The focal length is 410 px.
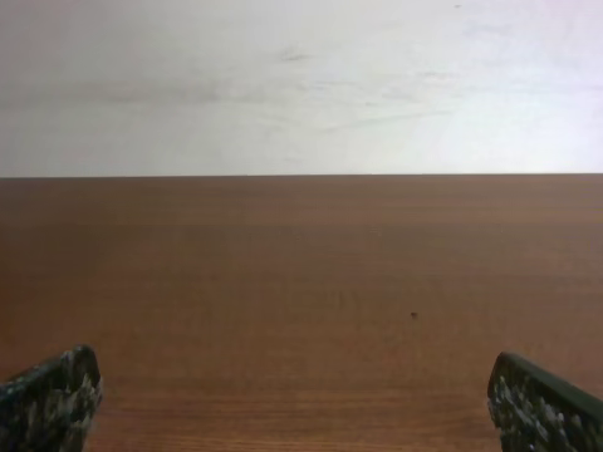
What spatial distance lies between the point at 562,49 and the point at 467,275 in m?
0.35

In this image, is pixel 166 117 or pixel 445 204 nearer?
pixel 445 204

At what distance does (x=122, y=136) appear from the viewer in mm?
610

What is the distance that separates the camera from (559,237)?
0.45 metres

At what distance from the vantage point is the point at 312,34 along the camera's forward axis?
0.53 m

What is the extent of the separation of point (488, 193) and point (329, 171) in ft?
0.74

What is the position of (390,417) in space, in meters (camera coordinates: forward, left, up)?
(0.269, -0.059, -0.127)

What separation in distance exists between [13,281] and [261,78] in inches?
15.02

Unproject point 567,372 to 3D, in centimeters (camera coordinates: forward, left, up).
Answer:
(29.6, -19.5, -10.8)

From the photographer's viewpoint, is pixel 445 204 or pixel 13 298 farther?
pixel 445 204

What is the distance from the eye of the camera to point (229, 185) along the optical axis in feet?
1.98

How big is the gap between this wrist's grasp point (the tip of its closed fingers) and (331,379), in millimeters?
218

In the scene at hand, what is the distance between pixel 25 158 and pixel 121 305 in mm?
413

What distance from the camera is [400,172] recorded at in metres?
0.61

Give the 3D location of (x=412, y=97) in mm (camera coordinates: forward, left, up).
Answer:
(560, -153, 177)

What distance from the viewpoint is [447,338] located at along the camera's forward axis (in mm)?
329

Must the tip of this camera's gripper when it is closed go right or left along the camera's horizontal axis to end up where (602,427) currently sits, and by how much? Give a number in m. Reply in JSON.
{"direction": "right", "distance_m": 0.048}

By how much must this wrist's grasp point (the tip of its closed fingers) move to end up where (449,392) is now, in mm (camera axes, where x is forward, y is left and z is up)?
(189, -104, -83)

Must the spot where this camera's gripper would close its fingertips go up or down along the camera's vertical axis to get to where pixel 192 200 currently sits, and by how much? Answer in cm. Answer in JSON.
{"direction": "up", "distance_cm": 6.9}

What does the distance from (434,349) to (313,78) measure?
39.0cm

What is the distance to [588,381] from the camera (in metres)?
0.29

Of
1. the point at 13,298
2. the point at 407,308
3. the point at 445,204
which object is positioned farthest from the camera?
the point at 445,204

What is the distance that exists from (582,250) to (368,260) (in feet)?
0.75

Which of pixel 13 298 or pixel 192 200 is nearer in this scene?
pixel 13 298

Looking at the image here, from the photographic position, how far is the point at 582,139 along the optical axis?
57.7cm

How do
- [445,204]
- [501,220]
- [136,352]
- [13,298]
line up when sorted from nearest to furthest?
1. [136,352]
2. [13,298]
3. [501,220]
4. [445,204]

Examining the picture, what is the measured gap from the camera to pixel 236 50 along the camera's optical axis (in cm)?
54.3
